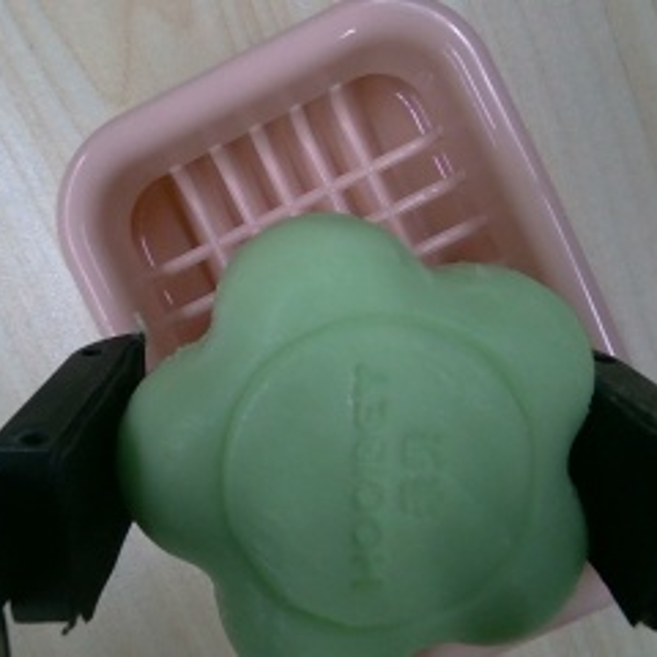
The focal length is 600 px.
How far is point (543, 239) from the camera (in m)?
0.11
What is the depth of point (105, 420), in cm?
7.7
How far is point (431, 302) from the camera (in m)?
0.07
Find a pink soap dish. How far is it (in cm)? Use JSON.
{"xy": [354, 119], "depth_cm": 12.5}
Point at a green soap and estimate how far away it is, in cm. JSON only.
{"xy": [349, 433], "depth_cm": 6.6}
